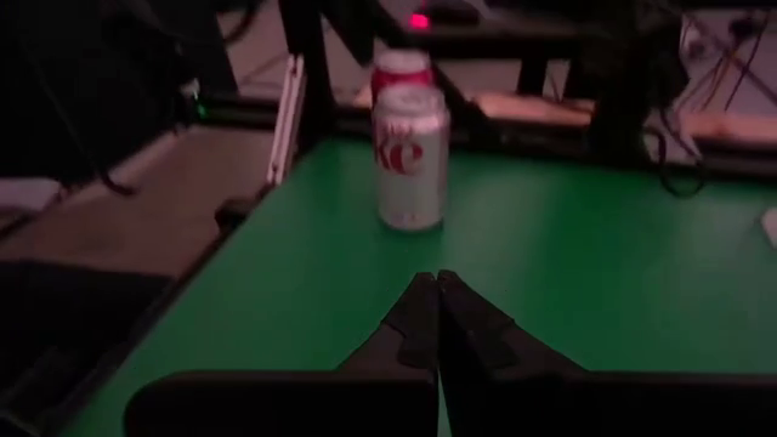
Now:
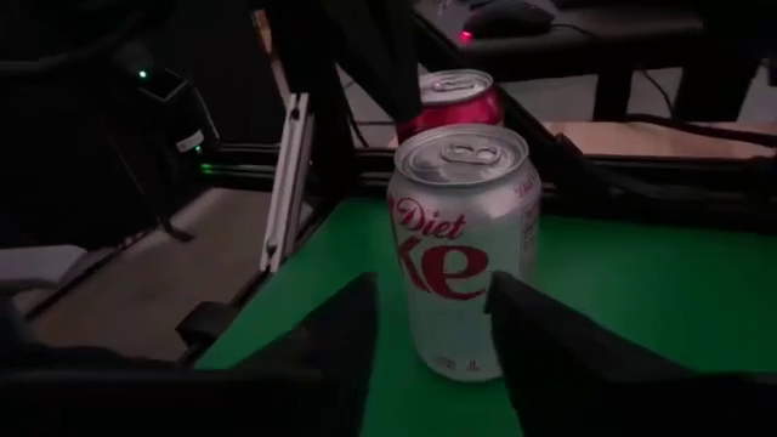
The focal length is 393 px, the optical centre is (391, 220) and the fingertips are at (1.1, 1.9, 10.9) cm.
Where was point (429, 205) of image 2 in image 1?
[395, 121]
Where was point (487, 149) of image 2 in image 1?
[424, 97]
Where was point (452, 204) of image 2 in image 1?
[406, 121]
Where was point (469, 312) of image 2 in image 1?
[412, 184]
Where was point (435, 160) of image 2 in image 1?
[398, 100]
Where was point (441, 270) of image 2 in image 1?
[399, 157]
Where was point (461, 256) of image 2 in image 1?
[410, 149]
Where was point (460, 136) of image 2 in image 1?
[410, 90]
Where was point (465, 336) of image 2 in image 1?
[410, 198]
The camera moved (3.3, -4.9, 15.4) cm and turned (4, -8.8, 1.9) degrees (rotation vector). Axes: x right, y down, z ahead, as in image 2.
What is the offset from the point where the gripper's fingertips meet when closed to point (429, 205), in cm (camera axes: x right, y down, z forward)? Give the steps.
In image 1: (395, 121)
Lens distortion: small
With the camera's turn undone = (395, 121) rotated by (-4, 8.8, -1.9) degrees = (453, 148)
Shift in y = 148 - 205 = -57 px
Pixels from centre = 148 - 220 = -72 px
Depth = (focal length * move down - pixels from centre * move ahead) / shift = (393 * (-4.9) - (-72) * 15.4) / (-57) = (-1925.7 - (-1108.8)) / (-57) = -816.9 / (-57) = 14.3 cm
Right of the camera = (x - centre x) * depth / focal length = (429 - 391) * 14.3 / 393 = 1.4 cm
Down from the camera = (y - centre y) * depth / focal length = (205 - 220) * 14.3 / 393 = -0.5 cm
Offset = (right, down, depth) - fingertips = (1.4, -0.5, 14.3) - (1.1, 1.9, 10.9) = (0.3, -2.4, 3.4) cm
Is that point where the fingertips would close? no
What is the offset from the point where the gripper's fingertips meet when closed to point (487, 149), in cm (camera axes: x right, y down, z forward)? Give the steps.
In image 1: (424, 97)
Lens distortion: small
With the camera's turn undone = (424, 97) rotated by (-4, 8.8, -1.9) degrees = (481, 122)
Shift in y = 122 - 149 = -27 px
Pixels from centre = 122 - 220 = -98 px
Depth = (focal length * move down - pixels from centre * move ahead) / shift = (393 * (-4.9) - (-98) * 15.4) / (-27) = (-1925.7 - (-1509.2)) / (-27) = -416.5 / (-27) = 15.4 cm
Right of the camera = (x - centre x) * depth / focal length = (487 - 391) * 15.4 / 393 = 3.8 cm
Down from the camera = (y - centre y) * depth / focal length = (149 - 220) * 15.4 / 393 = -2.8 cm
Offset = (right, down, depth) - fingertips = (3.8, -2.8, 15.4) - (1.1, 1.9, 10.9) = (2.7, -4.7, 4.5) cm
Is that point where the fingertips would close? no
